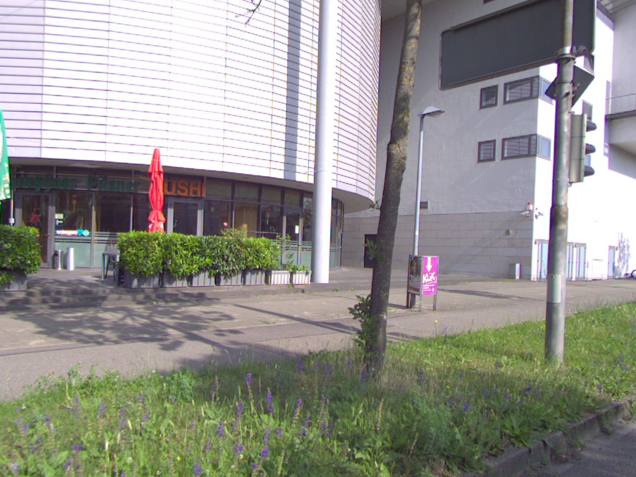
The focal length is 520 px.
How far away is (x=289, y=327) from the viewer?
879 cm

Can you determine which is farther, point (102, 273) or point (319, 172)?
point (319, 172)

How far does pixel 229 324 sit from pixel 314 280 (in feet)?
27.7

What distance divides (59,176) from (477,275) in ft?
64.8

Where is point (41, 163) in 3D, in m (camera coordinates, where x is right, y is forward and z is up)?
(-8.98, 15.86, 2.38)

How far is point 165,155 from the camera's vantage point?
15.9m

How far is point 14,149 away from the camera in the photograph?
14.5 meters

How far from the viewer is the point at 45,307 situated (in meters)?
9.56

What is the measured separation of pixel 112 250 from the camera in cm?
1402

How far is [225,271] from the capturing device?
13.9 meters

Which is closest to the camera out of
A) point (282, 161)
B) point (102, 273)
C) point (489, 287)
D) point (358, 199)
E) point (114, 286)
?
point (114, 286)

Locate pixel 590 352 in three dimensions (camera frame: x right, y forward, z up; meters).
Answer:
(3.47, 7.28, -1.42)

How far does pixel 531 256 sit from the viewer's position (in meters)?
28.9

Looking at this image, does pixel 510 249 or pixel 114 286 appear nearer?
pixel 114 286

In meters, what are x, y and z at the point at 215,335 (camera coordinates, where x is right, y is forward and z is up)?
(-1.55, 7.69, -1.41)

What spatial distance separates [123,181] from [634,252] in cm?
3675

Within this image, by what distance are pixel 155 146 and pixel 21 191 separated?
17.1 feet

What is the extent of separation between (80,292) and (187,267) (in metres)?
2.78

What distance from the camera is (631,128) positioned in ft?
118

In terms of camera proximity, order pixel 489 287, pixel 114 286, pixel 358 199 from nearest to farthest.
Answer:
pixel 114 286, pixel 489 287, pixel 358 199

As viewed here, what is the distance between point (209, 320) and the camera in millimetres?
8945

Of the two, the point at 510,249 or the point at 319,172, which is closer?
the point at 319,172

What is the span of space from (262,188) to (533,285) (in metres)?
12.2
